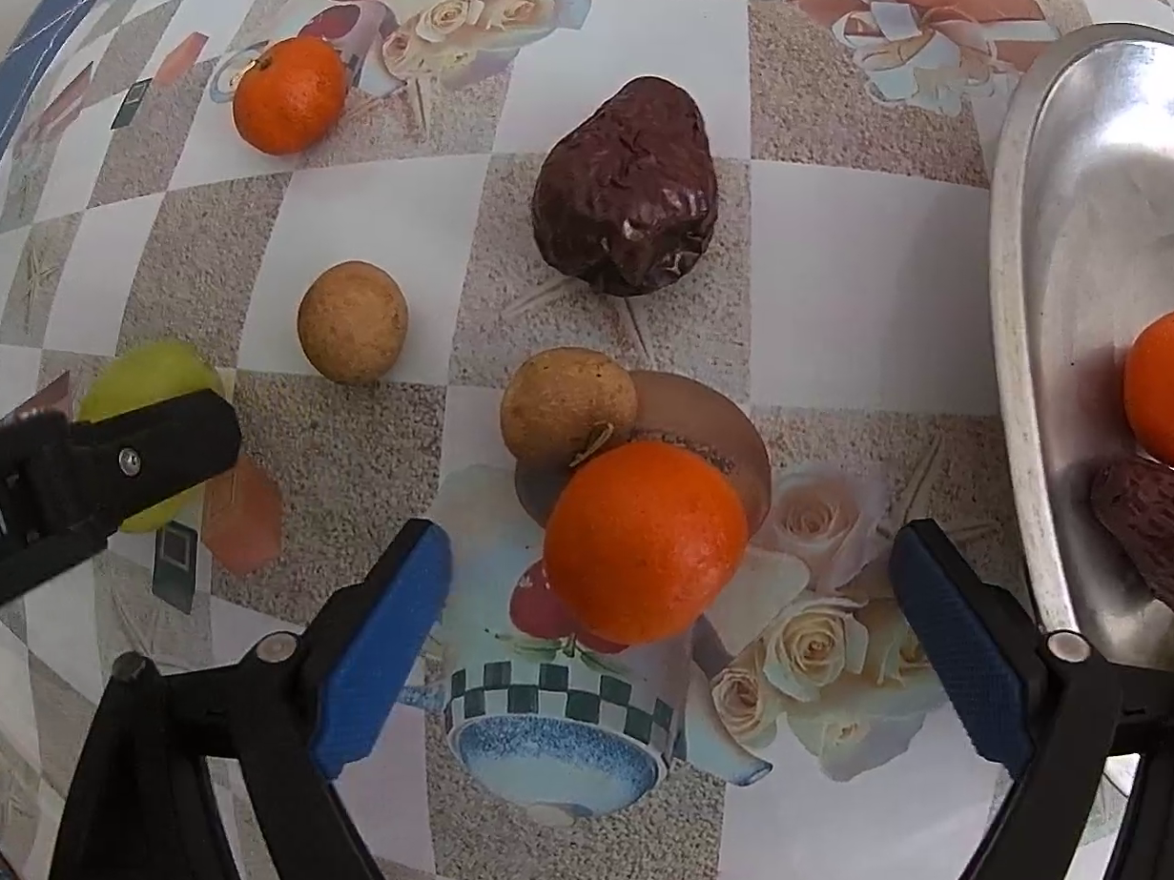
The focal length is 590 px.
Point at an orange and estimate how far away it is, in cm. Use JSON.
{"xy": [646, 538], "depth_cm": 8.6}
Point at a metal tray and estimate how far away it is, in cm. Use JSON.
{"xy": [1148, 190], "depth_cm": 13.3}
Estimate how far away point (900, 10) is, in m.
0.147
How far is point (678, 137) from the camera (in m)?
0.112
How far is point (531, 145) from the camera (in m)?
0.140
